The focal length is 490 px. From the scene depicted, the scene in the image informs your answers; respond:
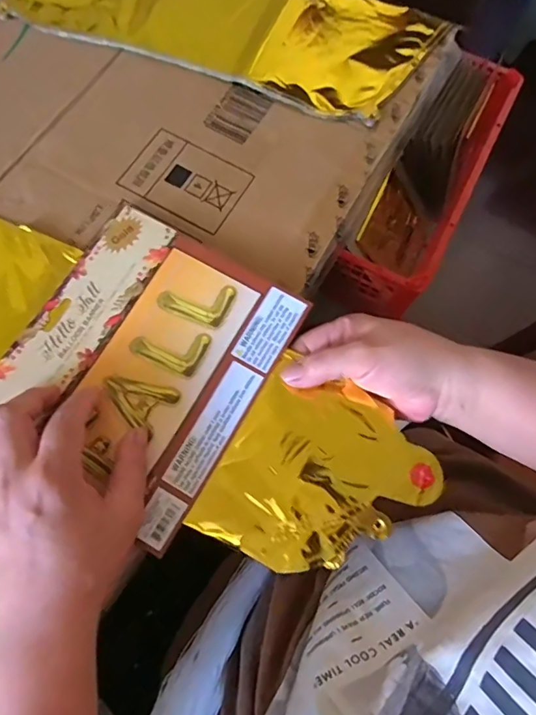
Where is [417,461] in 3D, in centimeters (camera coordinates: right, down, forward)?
(9.7, 6.8, 31.7)

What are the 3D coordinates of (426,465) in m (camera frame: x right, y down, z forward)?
(0.103, 0.070, 0.316)

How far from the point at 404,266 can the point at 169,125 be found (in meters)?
0.478

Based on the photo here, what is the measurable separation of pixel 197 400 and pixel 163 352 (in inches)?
1.63

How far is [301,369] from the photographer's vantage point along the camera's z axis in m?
0.318

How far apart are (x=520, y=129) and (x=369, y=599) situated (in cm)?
180.2

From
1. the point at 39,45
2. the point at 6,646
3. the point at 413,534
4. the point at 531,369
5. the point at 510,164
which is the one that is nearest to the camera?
the point at 6,646

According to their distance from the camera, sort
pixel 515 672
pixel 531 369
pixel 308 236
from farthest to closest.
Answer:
pixel 308 236 → pixel 531 369 → pixel 515 672

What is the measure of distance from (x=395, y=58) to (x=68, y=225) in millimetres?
324

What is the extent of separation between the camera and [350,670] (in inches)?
10.97

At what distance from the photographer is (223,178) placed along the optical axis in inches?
15.49

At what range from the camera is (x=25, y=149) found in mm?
393

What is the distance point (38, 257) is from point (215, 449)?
0.627 feet

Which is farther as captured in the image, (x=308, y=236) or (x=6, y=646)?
(x=308, y=236)

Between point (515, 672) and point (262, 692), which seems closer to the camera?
point (515, 672)

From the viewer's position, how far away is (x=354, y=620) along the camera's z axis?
30.8cm

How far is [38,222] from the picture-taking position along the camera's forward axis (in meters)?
0.370

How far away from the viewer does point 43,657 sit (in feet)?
0.758

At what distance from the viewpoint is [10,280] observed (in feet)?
1.152

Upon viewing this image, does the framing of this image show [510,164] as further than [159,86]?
Yes

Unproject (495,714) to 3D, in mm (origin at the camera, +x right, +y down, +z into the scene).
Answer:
(90, 140, 192)

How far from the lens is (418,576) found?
32.2cm

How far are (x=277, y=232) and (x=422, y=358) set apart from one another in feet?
0.505
